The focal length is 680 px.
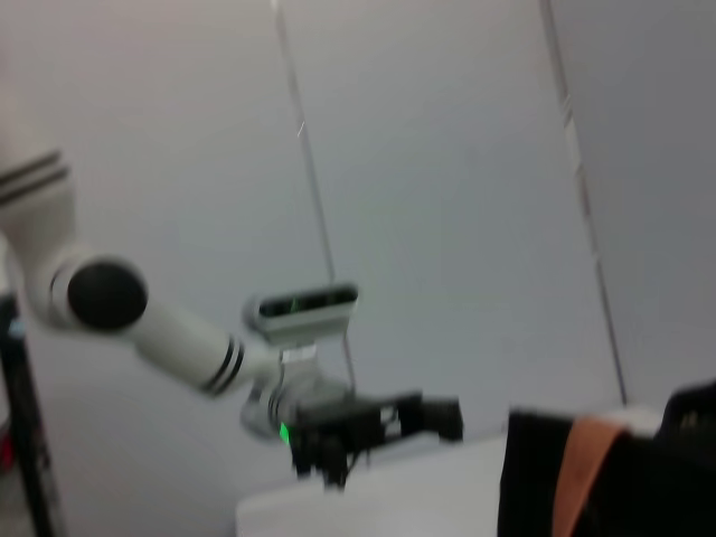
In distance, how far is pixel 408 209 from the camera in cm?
94.5

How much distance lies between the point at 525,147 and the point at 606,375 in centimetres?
36.3

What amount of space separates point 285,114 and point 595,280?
512mm

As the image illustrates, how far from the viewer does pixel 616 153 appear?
92.9 centimetres

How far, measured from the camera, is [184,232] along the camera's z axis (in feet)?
2.88

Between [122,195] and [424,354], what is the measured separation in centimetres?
45.5

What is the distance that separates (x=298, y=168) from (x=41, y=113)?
321 mm

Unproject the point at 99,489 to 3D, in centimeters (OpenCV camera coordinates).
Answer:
(-33.7, 27.8, 86.5)

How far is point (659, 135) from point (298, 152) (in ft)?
1.51

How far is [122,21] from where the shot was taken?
0.86 m

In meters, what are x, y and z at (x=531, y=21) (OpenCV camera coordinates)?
(0.238, -0.356, 0.978)

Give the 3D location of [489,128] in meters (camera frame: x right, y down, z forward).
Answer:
(0.177, -0.203, 0.969)

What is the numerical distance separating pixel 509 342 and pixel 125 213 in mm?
557

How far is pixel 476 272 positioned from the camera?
0.97m

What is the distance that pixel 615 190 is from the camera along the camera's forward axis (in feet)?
3.11

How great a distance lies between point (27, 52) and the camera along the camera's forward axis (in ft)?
2.75

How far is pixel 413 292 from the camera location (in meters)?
0.95

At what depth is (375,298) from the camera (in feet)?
3.07
